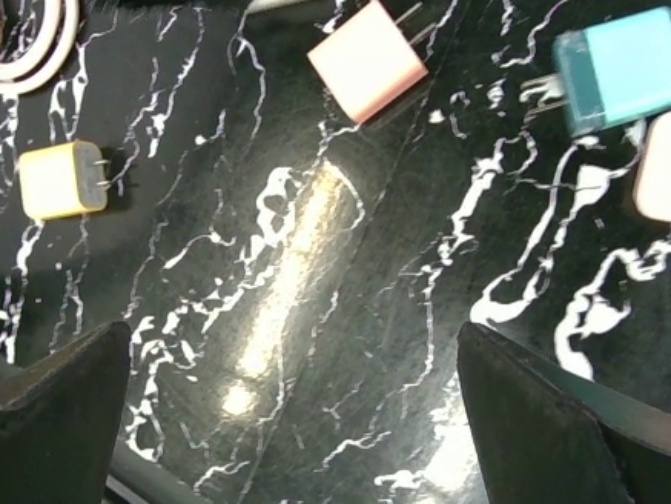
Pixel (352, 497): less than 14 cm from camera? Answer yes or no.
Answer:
no
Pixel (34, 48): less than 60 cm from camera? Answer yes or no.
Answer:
yes
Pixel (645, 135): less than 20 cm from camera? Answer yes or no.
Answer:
no
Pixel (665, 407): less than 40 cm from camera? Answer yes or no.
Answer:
yes
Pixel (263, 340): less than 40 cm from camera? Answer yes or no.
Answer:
yes
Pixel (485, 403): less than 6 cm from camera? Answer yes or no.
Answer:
no
